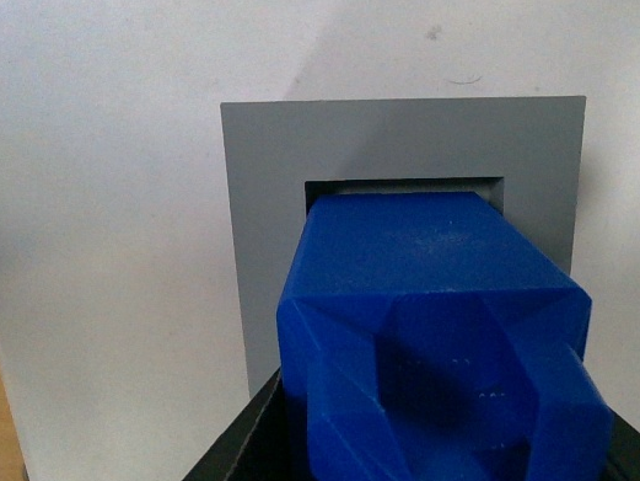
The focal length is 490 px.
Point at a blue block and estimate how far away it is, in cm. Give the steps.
Position in the image: (452, 420)
Edge pixels: (283, 370), (584, 370)
Size in pixels = 584 − 283 = 301 px
Actual size ≈ 4.5 cm
Depth = focal length × actual size ÷ size in pixels = 490 × 4.5 ÷ 301 = 7.3 cm
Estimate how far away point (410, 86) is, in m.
0.20
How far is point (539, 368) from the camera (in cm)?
6.4
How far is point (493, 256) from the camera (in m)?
0.08
